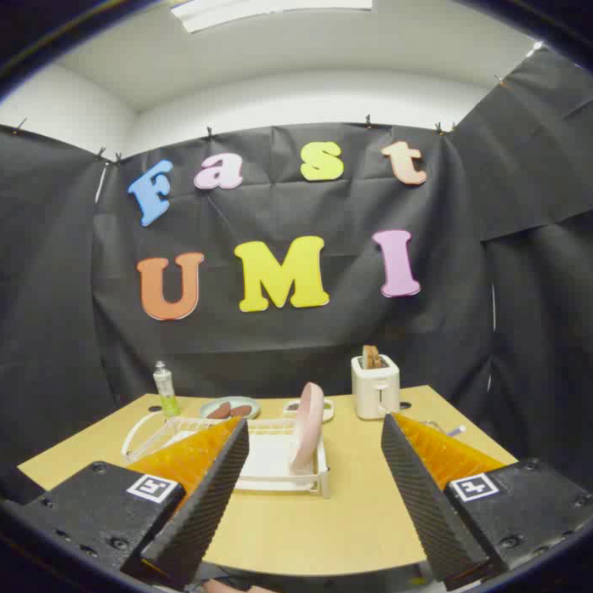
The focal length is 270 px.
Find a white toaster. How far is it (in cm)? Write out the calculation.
Location: (375, 386)
Edges: (351, 388), (398, 385)
Span in pixels = sqrt((398 - 351)^2 + (388 - 385)^2) = 47 px
Actual span: about 12.4 cm
Distance = focal length * actual span / span in pixels = 270 * 12.4 / 47 = 71.2 cm
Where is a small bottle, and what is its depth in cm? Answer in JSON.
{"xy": [164, 389], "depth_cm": 71.2}
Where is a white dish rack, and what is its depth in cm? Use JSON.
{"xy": [274, 463], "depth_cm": 48.1}
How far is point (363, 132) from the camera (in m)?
0.980
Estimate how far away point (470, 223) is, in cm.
99.0
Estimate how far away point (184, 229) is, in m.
0.954
